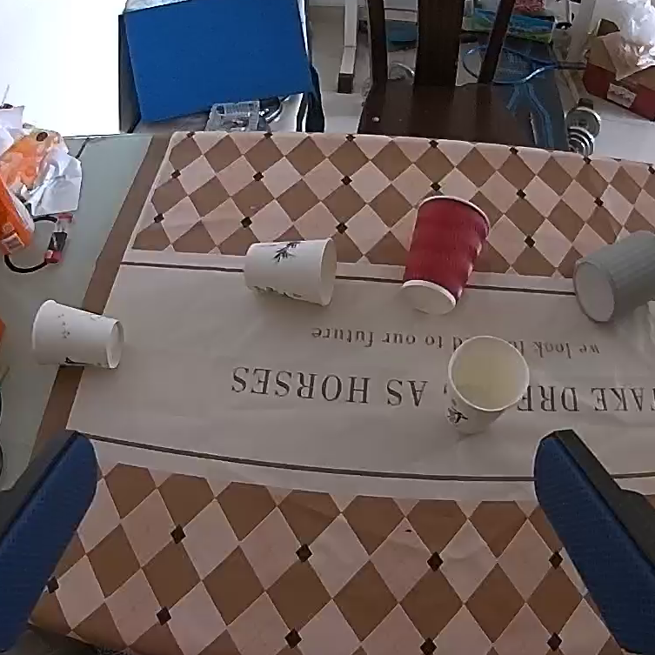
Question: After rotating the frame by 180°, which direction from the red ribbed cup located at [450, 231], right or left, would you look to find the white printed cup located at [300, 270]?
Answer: right

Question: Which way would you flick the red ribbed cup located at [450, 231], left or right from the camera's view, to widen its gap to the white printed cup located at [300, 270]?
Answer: right

